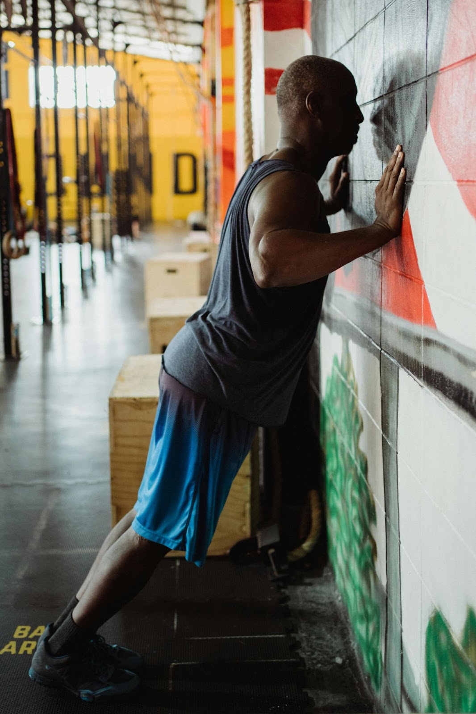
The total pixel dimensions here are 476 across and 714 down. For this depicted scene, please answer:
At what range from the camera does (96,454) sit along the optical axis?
11.8 feet

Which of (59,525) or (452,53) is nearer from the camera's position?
(452,53)

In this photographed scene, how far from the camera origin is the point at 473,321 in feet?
3.65

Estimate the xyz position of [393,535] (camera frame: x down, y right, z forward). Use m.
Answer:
(0.39, 0.34, 1.66)

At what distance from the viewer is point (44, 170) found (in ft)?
23.1

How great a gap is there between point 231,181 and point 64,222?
14.0 meters

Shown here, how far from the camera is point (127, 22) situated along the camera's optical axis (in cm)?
1191

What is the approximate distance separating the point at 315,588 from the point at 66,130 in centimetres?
2042

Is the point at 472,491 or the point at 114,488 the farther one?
the point at 114,488

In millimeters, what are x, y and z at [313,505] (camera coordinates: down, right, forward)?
(507, 257, 2617)

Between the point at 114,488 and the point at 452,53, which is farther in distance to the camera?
the point at 114,488

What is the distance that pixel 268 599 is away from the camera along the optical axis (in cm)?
238

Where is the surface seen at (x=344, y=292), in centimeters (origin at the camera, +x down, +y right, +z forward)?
(-18, 30, 217)

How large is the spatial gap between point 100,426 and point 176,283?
2.08 m

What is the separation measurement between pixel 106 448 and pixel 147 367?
0.81 m

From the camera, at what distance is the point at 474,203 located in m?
1.10

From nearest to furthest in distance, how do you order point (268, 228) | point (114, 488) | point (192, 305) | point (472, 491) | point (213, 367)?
1. point (472, 491)
2. point (268, 228)
3. point (213, 367)
4. point (114, 488)
5. point (192, 305)

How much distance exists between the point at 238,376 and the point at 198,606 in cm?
91

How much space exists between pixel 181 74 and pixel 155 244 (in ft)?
30.8

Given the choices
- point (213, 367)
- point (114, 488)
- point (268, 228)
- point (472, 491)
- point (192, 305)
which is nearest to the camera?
point (472, 491)

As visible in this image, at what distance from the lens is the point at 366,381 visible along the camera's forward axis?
1896 millimetres

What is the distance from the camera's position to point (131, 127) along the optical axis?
49.2 feet

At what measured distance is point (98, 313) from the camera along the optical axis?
7391 mm
